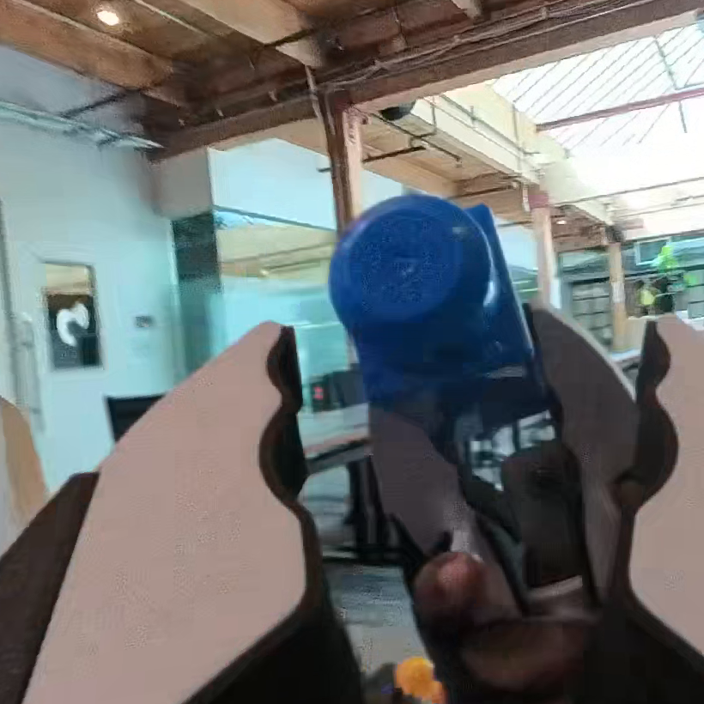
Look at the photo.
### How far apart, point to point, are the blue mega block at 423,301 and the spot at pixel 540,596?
11.0 cm

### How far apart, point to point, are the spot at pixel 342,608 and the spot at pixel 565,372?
303.6 cm

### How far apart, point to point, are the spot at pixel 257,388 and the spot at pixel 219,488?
2.2 cm

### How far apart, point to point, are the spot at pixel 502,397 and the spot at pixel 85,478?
10.4 cm

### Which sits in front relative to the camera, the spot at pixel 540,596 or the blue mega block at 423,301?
the blue mega block at 423,301

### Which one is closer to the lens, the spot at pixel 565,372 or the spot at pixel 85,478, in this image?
the spot at pixel 85,478

